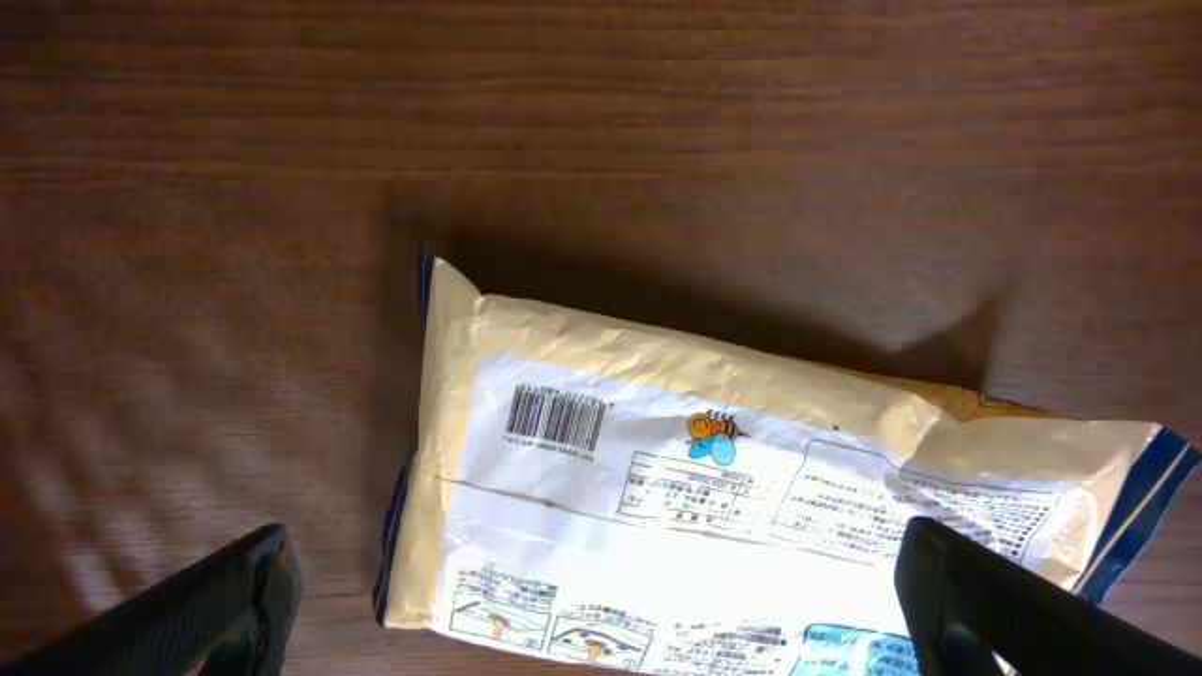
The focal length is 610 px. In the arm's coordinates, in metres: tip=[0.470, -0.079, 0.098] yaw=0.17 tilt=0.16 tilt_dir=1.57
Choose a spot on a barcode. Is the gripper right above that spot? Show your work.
Barcode: at (556, 415)
Going straight down, the gripper lands at: (593, 388)
Error right in the image ≈ -0.009 m
Error up in the image ≈ -0.008 m
Image right, in the arm's axes = (cos(yaw), sin(yaw)) = (cos(0.17), sin(0.17)) = (0.986, 0.169)
Image up, in the arm's axes = (-sin(yaw), cos(yaw)) = (-0.169, 0.986)
Move = error right × image right + error up × image up = -0.009 × (0.986, 0.169) + (-0.008) × (-0.169, 0.986) = (-0.008, -0.009) m
Target = tip + move = (0.470, -0.079) + (-0.008, -0.009) = (0.462, -0.088) m
Length of the move = √((-0.008)² + (-0.009)²) = 0.012 m
Lined up (within 0.02 m)? 0.012 < 0.02, so yes
